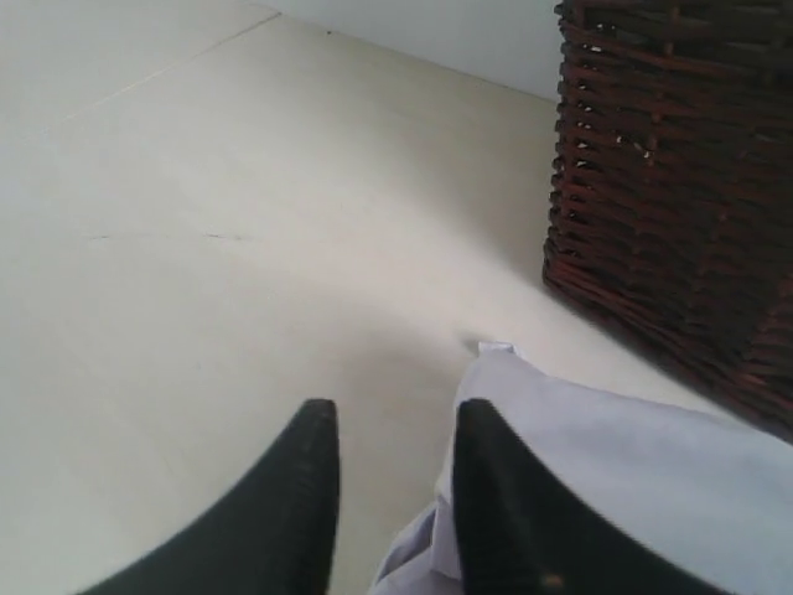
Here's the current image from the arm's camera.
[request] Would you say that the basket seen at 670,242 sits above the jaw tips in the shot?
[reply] Yes.
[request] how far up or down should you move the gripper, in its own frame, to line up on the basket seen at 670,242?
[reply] The up/down offset of the basket seen at 670,242 from the tool axis, in the end effector's frame, is 28 millimeters down.
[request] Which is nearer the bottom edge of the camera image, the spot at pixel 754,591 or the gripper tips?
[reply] The spot at pixel 754,591 is nearer the bottom of the camera image than the gripper tips.
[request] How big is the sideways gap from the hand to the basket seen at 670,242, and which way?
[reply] The lateral shift required before the jaws line up with the basket seen at 670,242 is 152 millimeters to the right.
